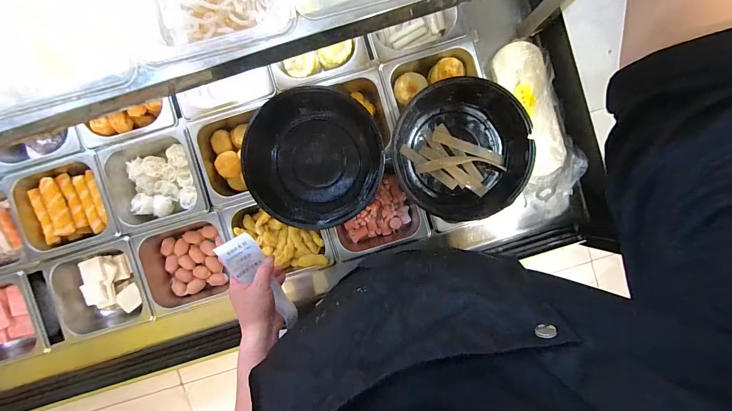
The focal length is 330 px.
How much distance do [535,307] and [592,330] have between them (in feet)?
0.13

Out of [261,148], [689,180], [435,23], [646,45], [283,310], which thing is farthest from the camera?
[435,23]

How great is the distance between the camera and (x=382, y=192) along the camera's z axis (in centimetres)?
63.3

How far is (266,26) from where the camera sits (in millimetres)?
347

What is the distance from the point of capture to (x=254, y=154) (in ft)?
1.78

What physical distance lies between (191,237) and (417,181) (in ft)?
1.48

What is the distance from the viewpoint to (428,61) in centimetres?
60.8

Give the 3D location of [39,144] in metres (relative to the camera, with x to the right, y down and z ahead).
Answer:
(-0.623, -0.117, 0.628)

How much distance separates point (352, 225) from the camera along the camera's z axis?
642 mm

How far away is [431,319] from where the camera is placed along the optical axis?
0.25 m

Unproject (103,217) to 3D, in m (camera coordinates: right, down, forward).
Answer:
(-0.494, 0.023, 0.619)

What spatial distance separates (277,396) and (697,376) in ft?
0.85

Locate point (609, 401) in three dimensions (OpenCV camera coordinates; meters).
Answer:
(0.129, 0.104, 0.174)

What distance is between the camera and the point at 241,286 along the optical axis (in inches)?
18.35

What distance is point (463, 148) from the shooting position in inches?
23.00

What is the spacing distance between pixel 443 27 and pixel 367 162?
0.984 feet

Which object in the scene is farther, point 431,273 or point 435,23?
point 435,23

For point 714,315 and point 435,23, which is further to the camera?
point 435,23

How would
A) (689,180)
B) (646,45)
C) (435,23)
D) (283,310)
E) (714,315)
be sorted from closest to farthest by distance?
(714,315), (689,180), (646,45), (283,310), (435,23)

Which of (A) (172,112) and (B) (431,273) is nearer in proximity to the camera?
(B) (431,273)

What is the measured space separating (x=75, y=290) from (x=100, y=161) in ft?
0.86

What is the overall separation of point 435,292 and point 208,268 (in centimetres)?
52.5

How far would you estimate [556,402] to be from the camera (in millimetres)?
182
